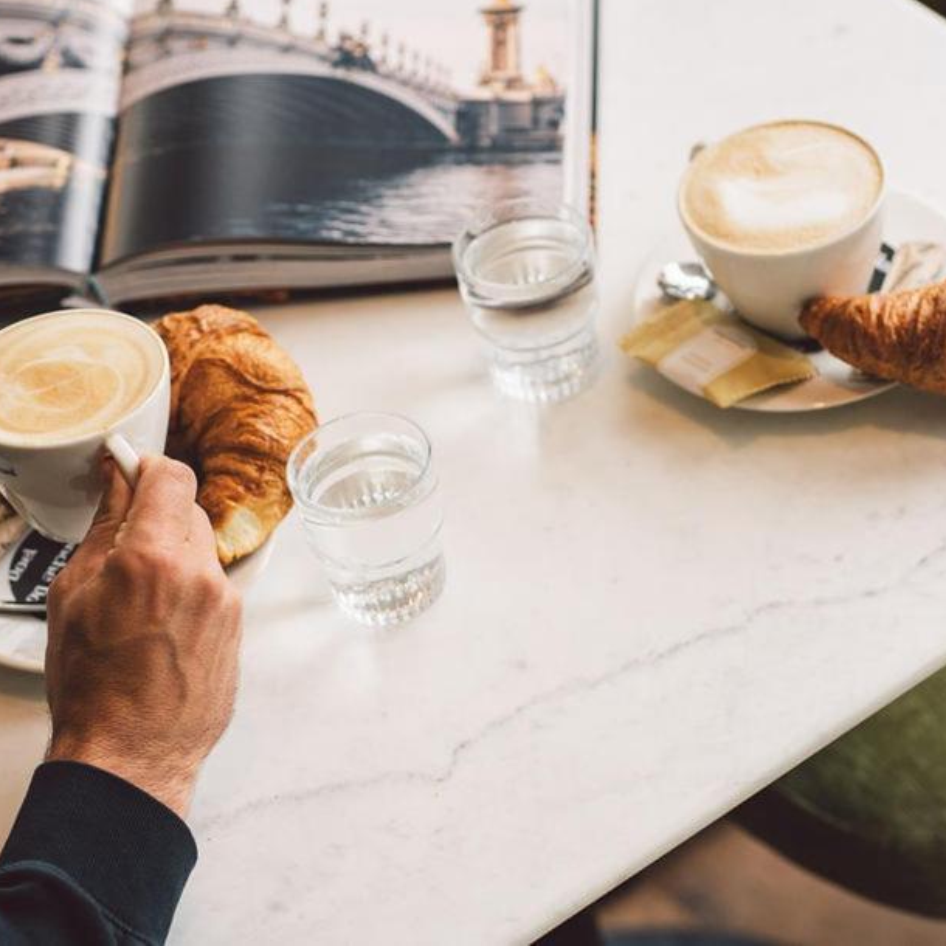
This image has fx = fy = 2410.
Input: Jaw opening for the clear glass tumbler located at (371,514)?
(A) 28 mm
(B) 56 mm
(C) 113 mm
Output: B
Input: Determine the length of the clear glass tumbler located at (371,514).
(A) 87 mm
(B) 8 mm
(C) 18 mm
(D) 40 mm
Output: A
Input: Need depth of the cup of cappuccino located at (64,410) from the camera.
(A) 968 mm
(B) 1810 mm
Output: A
